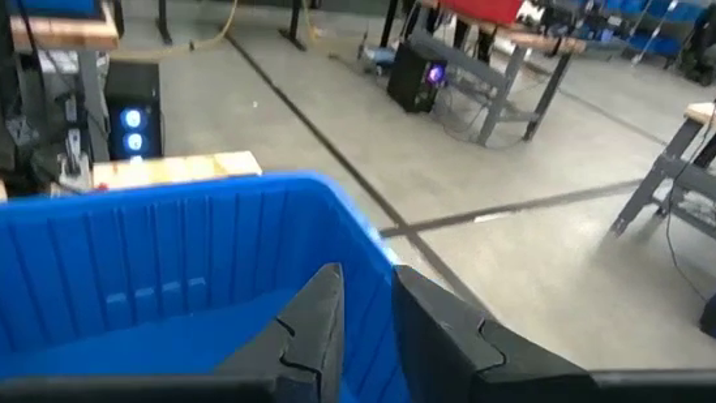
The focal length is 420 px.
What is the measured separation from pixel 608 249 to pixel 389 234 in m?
1.400

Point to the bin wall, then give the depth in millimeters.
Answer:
(157, 264), 497 millimeters

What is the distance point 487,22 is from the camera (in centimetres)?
321.3

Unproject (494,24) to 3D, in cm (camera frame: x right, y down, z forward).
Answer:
(100.8, -131.0, 320.9)

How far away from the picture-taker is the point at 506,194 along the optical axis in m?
2.902

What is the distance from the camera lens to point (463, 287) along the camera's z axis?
205.9cm

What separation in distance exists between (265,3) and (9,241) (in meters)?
5.296

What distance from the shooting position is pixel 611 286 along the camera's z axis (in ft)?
7.626

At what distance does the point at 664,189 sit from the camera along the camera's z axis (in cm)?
286.6

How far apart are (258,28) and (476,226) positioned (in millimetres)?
3776

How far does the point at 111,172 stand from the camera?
0.786m

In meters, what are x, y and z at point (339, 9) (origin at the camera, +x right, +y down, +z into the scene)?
(-0.238, -2.440, 5.439)

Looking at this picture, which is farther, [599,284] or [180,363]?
[599,284]

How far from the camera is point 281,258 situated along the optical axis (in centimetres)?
59.5

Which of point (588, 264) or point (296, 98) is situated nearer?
point (588, 264)

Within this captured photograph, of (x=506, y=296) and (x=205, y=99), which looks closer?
(x=506, y=296)

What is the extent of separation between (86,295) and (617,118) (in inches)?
211.14

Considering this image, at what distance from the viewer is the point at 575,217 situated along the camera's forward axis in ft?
9.420
